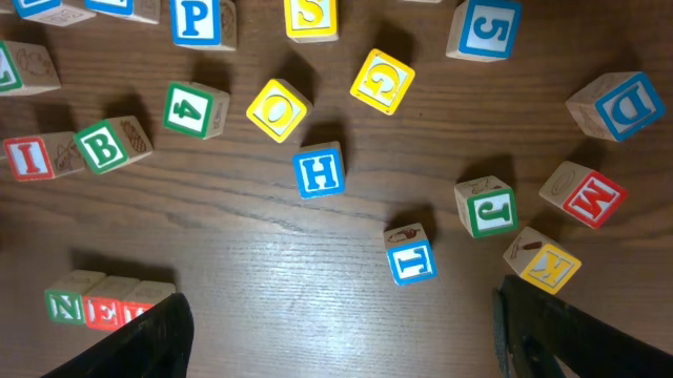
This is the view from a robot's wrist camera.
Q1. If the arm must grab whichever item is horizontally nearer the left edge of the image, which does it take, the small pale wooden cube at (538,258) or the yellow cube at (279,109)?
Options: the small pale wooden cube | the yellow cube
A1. the yellow cube

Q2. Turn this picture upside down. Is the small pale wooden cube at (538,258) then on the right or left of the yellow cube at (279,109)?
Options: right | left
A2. left

